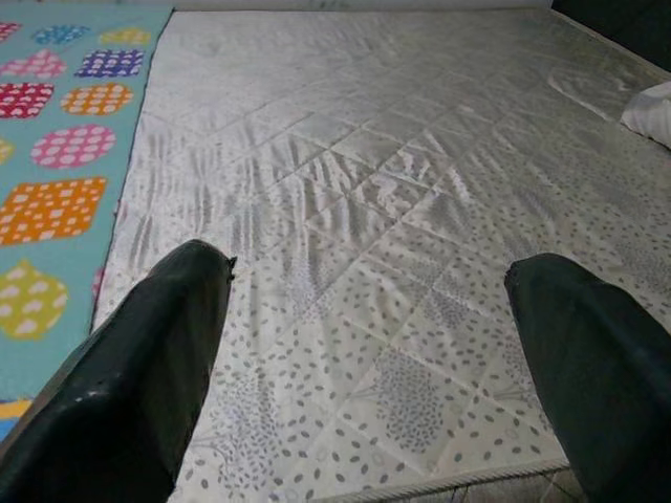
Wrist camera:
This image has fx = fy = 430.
Operator: What depth would a depth sensor at the camera report for the surface at [321, 21]? A rough figure will do.
Robot: 1.23 meters.
Operator: what depth is the surface at [228, 425] at
A rough figure will do.
Robot: 0.39 meters.
Operator: How far does the camera sit from the surface at [653, 112]? A rough figure will do.
Robot: 0.80 meters.
Operator: Measure the straight-line distance from the surface at [453, 179] to the surface at [228, 425]. A rough figure will do.
Robot: 0.49 meters.
